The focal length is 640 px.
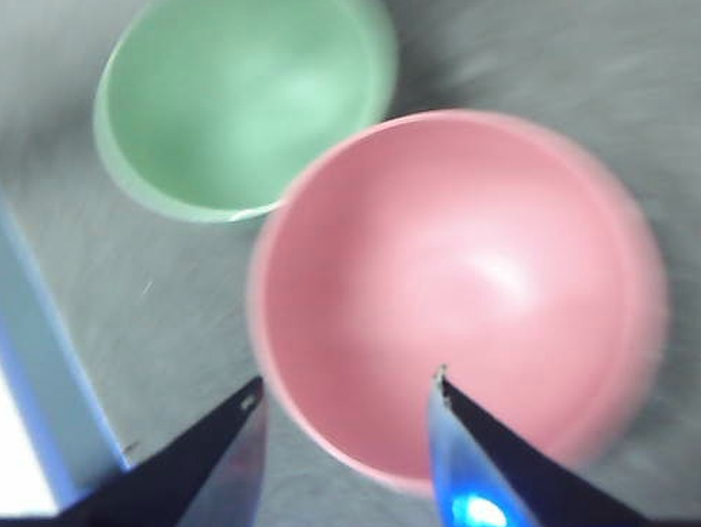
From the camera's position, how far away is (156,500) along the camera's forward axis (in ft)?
0.248

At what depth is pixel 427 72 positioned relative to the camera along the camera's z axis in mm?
377

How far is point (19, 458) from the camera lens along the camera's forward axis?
13.74 inches

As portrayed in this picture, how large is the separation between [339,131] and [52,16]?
9.41 inches

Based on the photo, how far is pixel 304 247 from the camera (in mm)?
281

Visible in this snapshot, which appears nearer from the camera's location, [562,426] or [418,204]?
[562,426]

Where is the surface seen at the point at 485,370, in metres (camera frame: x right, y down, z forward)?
(0.064, 0.050, 0.303)

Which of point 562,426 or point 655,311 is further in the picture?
point 655,311

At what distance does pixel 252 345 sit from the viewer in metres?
0.344

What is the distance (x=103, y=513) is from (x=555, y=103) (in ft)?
1.107

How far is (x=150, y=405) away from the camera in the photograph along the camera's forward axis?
0.344 meters

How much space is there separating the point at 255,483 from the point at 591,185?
0.690 feet

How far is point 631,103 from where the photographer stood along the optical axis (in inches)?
13.63

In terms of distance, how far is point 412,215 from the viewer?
1.034 feet

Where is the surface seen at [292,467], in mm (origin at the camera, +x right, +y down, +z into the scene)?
(-29, 102, 323)

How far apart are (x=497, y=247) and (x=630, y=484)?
0.123 meters

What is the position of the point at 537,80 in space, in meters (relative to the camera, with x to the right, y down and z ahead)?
(0.104, -0.102, 0.361)

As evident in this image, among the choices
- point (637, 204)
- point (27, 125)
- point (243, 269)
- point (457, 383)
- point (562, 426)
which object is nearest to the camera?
point (562, 426)

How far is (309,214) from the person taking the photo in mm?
278

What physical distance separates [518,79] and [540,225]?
0.109 meters

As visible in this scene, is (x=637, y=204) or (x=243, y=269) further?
(x=243, y=269)

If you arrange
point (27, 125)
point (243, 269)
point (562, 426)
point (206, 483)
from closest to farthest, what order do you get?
point (206, 483), point (562, 426), point (243, 269), point (27, 125)

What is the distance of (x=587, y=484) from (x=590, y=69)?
323mm
